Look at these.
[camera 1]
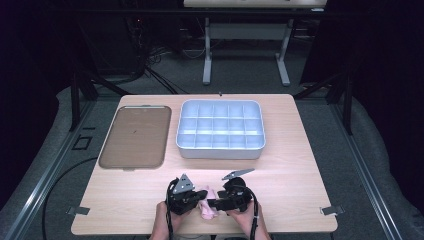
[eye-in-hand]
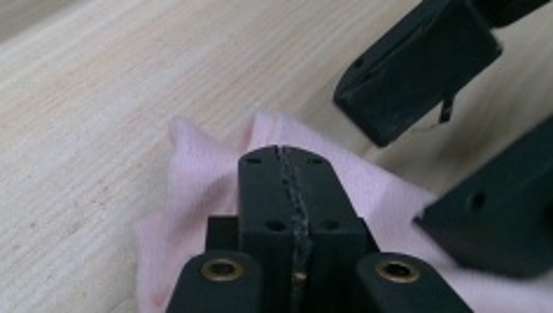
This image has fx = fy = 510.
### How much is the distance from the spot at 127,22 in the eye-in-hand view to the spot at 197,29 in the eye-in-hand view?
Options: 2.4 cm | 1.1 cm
2.4 cm

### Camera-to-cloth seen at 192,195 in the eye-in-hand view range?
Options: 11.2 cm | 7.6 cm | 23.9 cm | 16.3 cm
11.2 cm

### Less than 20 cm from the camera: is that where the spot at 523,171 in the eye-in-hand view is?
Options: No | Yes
Yes

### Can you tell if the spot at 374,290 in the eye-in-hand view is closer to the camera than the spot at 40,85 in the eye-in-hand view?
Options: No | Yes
Yes

